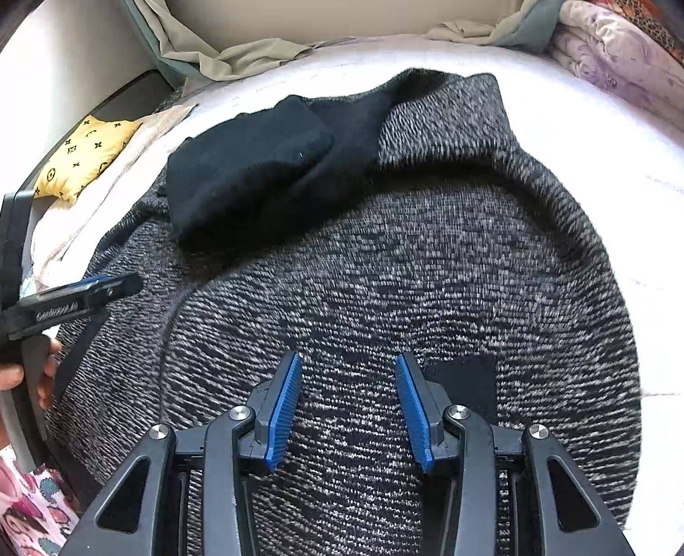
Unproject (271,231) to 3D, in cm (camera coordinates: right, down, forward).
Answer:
(-5.3, -3.5, 20.5)

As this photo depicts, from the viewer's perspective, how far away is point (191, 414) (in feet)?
0.440

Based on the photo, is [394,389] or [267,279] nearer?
[394,389]

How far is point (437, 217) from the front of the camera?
17.2cm

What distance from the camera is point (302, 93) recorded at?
1.389 ft

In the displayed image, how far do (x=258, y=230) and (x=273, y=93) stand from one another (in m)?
0.439

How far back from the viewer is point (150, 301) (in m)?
0.210

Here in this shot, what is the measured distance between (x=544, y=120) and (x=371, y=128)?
0.213 m

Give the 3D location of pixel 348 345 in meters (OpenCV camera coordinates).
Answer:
(0.003, 0.034, 0.138)

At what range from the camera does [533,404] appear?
0.095 meters

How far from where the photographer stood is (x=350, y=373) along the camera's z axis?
130mm

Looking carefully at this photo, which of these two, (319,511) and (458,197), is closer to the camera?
(319,511)

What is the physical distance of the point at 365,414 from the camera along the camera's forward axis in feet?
0.382

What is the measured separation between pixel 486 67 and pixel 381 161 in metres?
0.395

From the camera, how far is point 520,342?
0.112 meters

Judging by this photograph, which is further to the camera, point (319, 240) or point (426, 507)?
point (319, 240)

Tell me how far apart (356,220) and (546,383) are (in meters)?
0.154

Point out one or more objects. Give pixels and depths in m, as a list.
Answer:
- sweater [440, 270]: 0.148 m
- sleeve [257, 178]: 0.189 m
